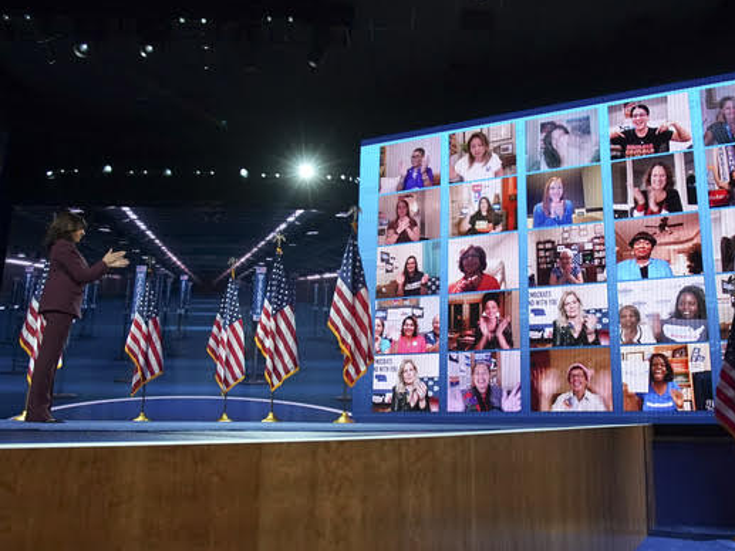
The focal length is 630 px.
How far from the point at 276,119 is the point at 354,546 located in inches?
287

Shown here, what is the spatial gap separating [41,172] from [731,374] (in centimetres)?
813

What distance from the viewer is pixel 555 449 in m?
2.21

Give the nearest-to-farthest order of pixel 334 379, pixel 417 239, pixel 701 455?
pixel 701 455 < pixel 417 239 < pixel 334 379

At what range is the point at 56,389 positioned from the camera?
8.38 meters

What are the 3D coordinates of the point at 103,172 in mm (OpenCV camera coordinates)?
(-3437, -1342, 8322)

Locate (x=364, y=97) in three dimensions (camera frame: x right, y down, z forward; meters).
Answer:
(-0.03, -2.07, 7.34)

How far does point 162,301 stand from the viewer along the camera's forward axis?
8627 mm

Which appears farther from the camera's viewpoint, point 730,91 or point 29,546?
point 730,91

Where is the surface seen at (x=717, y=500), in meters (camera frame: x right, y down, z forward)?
(2.74, 1.76, 4.92)

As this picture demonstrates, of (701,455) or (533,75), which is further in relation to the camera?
(533,75)

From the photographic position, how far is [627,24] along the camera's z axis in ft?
19.1

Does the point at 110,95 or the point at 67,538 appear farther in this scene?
the point at 110,95

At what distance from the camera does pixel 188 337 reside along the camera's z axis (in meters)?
8.58

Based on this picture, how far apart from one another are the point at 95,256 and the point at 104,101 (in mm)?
2238

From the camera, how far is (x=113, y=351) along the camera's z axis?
27.9 ft

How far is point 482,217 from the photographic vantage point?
6277 millimetres

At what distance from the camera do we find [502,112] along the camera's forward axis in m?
6.49

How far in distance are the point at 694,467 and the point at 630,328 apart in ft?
3.94

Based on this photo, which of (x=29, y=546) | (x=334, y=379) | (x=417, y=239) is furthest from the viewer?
(x=334, y=379)

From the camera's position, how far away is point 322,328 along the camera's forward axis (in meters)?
8.09

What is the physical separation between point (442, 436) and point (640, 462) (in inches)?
145

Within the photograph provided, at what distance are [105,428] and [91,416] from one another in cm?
616
